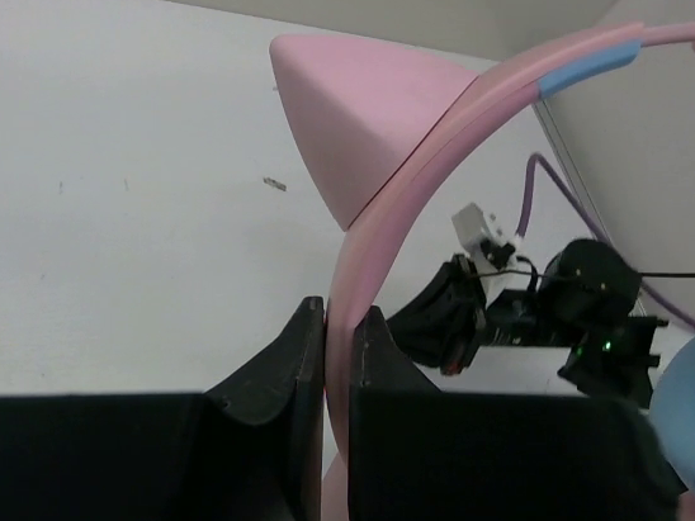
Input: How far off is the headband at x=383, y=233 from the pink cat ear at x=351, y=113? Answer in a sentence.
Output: The estimated distance from the headband at x=383, y=233 to the pink cat ear at x=351, y=113 is 2.9cm.
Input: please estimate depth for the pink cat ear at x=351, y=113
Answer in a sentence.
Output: The z-distance from the camera to the pink cat ear at x=351, y=113 is 11.6cm.
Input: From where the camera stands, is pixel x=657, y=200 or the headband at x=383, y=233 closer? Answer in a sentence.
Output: Between pixel x=657, y=200 and the headband at x=383, y=233, the lens is nearest to the headband at x=383, y=233.
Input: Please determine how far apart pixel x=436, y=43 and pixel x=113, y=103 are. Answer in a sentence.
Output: The actual distance between pixel x=436, y=43 and pixel x=113, y=103 is close to 57.2cm.
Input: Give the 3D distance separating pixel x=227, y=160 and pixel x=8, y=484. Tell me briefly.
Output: Straight-line distance, pixel x=227, y=160 to pixel x=8, y=484: 62.8cm.
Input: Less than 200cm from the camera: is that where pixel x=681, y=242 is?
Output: Yes.
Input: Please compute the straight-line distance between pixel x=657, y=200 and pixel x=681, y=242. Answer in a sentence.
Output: Pixel x=657, y=200 and pixel x=681, y=242 are 8.4cm apart.
